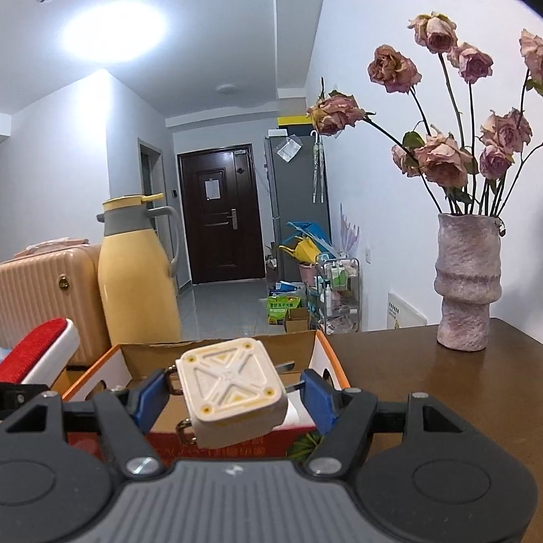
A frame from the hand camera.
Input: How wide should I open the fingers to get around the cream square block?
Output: 3.9 centimetres
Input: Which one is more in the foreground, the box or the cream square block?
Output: the cream square block
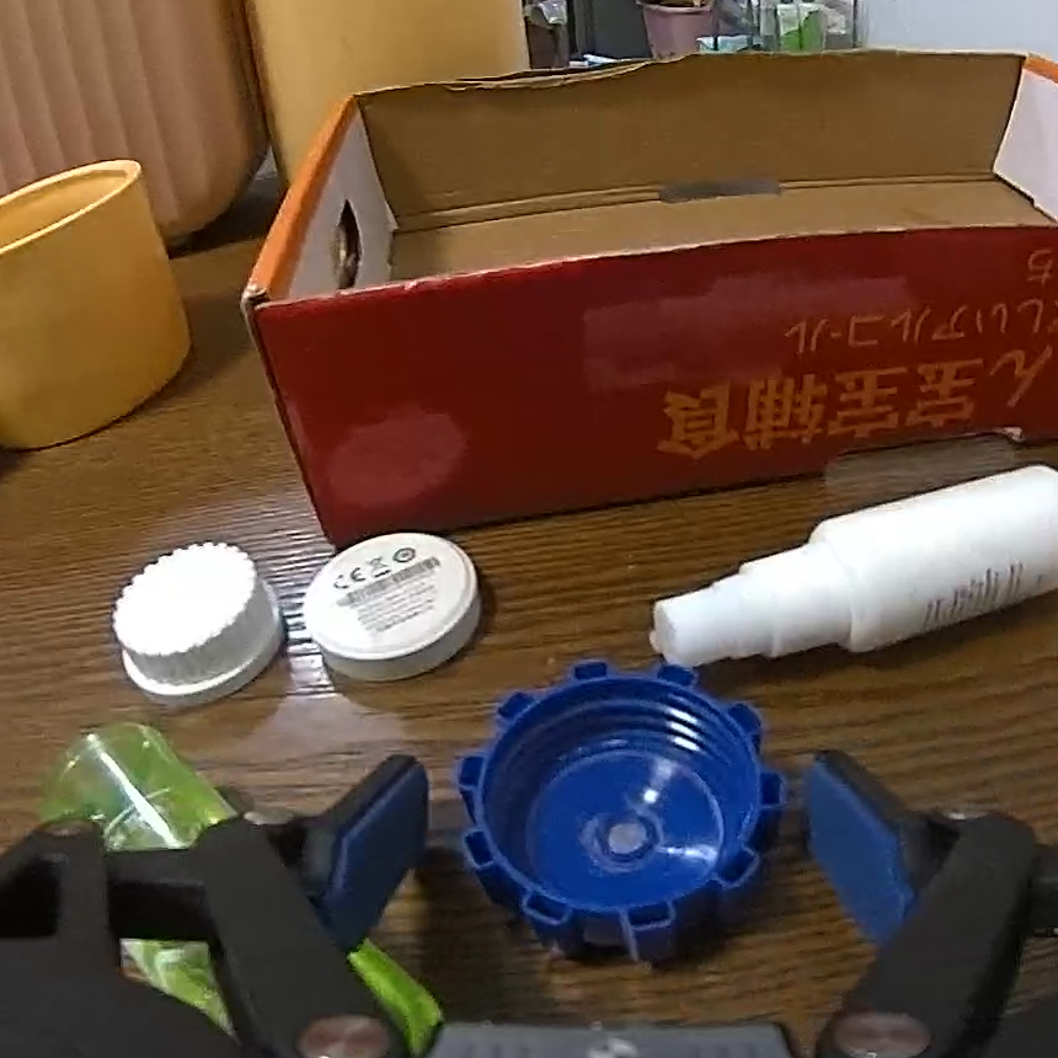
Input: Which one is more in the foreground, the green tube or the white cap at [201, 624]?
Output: the green tube
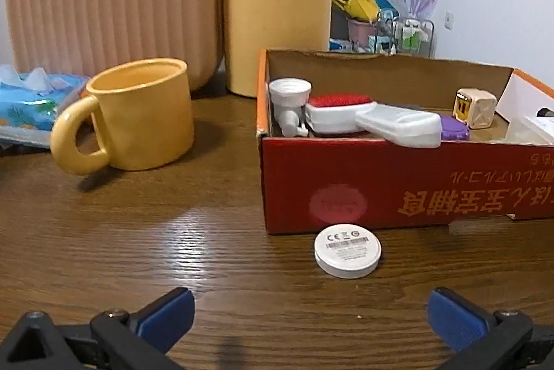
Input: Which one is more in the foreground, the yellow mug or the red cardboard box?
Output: the red cardboard box
